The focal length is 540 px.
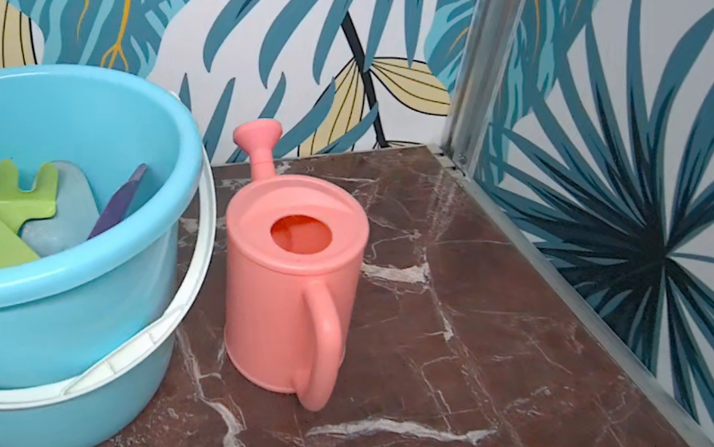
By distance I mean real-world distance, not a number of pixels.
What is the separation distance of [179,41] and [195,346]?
0.309m

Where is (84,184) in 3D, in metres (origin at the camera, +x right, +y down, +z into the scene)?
(-0.208, -0.028, 0.373)

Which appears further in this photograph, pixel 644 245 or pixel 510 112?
pixel 510 112

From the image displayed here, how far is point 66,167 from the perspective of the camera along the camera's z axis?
0.372 meters

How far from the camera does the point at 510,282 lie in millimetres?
541

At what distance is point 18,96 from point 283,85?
12.98 inches

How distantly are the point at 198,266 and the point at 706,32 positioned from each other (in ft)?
1.331

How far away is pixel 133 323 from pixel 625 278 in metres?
0.455

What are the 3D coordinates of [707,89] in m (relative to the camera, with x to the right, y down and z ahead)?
(0.246, -0.094, 0.478)

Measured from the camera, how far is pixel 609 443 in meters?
0.431

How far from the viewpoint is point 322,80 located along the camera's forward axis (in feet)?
2.094

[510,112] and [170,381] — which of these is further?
[510,112]

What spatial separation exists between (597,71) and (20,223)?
1.706 ft

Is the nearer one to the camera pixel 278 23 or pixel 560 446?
pixel 560 446

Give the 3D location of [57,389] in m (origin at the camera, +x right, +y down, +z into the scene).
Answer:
(-0.152, 0.079, 0.247)

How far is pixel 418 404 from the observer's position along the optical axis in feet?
1.377

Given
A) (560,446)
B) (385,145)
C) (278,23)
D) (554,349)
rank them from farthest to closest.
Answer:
(385,145) > (278,23) > (554,349) > (560,446)

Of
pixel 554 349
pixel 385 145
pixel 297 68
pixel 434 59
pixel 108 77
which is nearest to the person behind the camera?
pixel 108 77

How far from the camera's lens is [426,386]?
17.03 inches

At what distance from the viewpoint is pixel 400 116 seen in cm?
70.9

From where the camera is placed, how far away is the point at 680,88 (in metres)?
0.497

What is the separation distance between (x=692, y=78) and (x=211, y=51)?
0.415 m

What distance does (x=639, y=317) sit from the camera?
56.2 centimetres
